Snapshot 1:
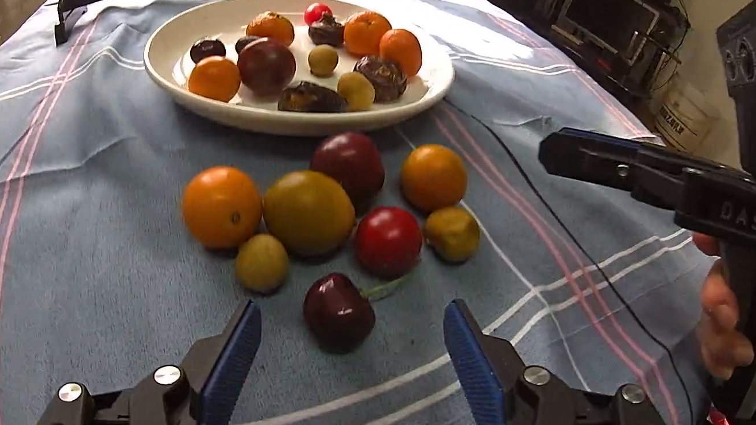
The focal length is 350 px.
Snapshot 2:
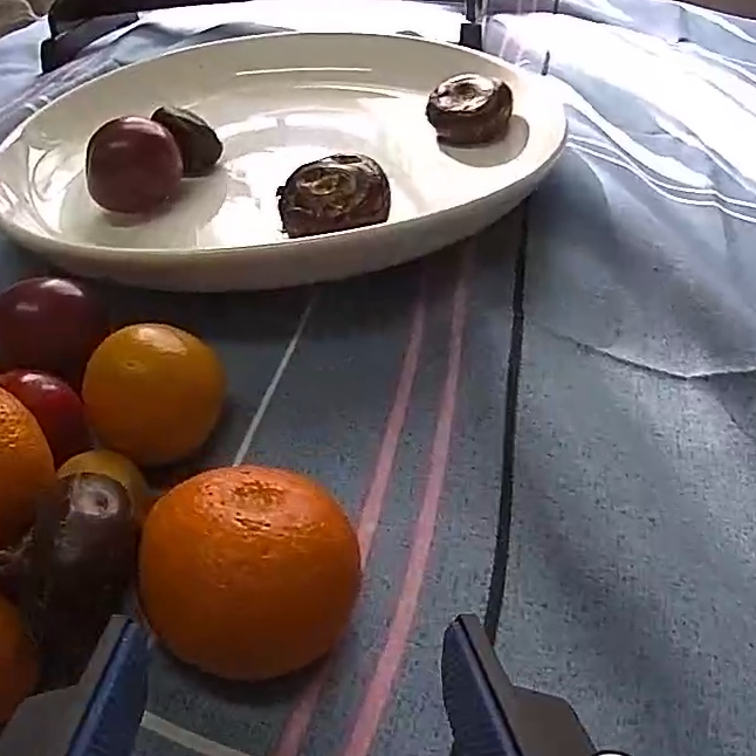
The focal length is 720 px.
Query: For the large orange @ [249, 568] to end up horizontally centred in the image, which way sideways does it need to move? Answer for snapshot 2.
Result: right
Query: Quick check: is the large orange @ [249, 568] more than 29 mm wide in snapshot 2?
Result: yes
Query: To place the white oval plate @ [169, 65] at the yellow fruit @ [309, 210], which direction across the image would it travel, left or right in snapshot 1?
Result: right
